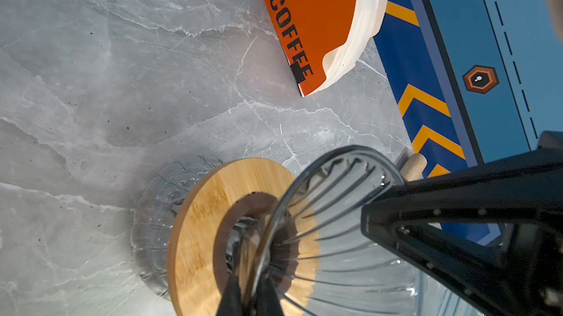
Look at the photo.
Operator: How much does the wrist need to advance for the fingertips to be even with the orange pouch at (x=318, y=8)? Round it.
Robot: 25 centimetres
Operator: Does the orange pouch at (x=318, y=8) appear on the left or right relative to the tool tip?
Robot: Right
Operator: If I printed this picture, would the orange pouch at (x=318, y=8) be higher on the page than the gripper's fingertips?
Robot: Yes
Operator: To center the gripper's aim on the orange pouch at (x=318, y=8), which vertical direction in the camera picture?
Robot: Up
